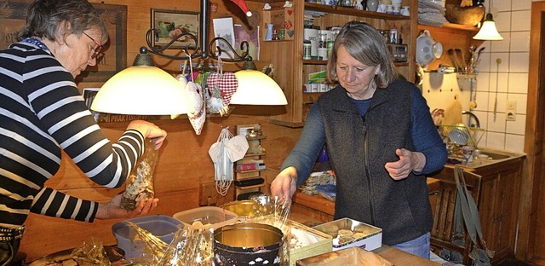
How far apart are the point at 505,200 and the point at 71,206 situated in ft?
10.8

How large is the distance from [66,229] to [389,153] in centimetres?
148

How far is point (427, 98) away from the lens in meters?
3.98

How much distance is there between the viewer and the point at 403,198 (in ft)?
6.23

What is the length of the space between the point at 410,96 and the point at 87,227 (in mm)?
1565

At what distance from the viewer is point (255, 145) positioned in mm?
2848

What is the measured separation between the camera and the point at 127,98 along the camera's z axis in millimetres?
1311

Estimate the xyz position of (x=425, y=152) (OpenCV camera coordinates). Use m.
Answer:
(0.56, 0.07, 1.85)

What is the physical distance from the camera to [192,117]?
160 cm

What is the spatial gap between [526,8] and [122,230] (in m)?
3.57

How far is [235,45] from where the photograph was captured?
2.72m

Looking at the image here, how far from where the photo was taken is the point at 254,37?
2818mm

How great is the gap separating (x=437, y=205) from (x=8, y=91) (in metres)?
2.84

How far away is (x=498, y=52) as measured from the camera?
4145 mm

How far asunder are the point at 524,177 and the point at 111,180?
11.8ft

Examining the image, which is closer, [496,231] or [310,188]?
[310,188]

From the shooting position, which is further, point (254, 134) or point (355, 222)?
point (254, 134)

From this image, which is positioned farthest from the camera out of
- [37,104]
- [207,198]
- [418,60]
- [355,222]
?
[418,60]

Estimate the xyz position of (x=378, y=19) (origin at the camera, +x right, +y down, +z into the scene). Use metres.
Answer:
(0.69, -0.74, 3.29)

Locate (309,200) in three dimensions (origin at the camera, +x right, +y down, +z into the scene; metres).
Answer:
(0.21, 0.38, 2.81)

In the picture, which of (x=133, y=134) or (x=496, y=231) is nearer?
(x=133, y=134)

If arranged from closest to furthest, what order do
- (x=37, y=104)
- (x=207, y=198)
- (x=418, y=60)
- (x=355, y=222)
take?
(x=37, y=104)
(x=355, y=222)
(x=207, y=198)
(x=418, y=60)

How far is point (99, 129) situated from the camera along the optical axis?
133 centimetres
